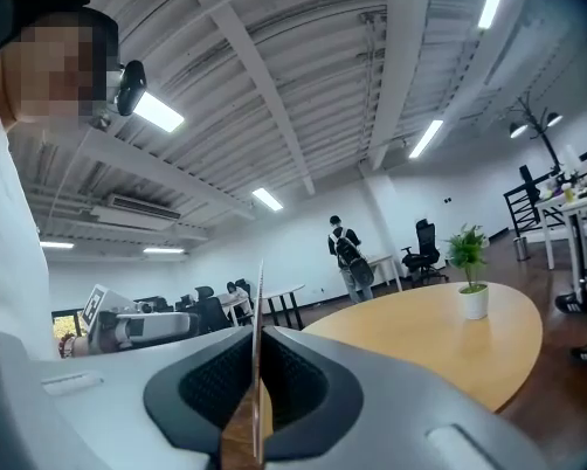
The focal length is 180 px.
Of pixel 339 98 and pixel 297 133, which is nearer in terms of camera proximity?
pixel 339 98

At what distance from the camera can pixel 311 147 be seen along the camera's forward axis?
10.682 feet

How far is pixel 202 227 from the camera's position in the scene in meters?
5.17

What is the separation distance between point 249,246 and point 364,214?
3.24 m

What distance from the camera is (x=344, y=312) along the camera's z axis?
43.13 inches

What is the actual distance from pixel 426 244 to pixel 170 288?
736.5 cm

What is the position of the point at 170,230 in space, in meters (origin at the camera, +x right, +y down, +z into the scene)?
(-3.202, -0.132, 3.923)

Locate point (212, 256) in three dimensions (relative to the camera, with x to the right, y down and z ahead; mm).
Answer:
(-2622, 701, 5292)

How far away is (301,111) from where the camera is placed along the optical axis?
2.30 metres

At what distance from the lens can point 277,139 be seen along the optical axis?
2.71 meters

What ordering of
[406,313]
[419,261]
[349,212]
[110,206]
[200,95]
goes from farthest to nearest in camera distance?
[349,212] → [419,261] → [110,206] → [200,95] → [406,313]

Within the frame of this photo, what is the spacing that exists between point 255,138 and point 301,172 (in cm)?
125.1

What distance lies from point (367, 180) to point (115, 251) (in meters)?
7.04

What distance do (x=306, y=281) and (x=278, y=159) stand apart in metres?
3.02

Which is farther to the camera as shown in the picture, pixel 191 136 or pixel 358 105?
pixel 358 105

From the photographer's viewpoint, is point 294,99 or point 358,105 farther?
point 358,105

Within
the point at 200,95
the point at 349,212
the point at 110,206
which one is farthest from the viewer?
the point at 349,212

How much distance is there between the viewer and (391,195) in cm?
414.8

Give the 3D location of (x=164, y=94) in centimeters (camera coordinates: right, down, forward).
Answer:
(-124.9, -148.8, 123.5)

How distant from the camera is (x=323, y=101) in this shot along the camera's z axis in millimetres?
2208

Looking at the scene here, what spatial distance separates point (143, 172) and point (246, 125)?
5.097 ft

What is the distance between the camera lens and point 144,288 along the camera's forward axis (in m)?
4.20

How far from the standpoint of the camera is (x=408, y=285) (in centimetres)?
347.7
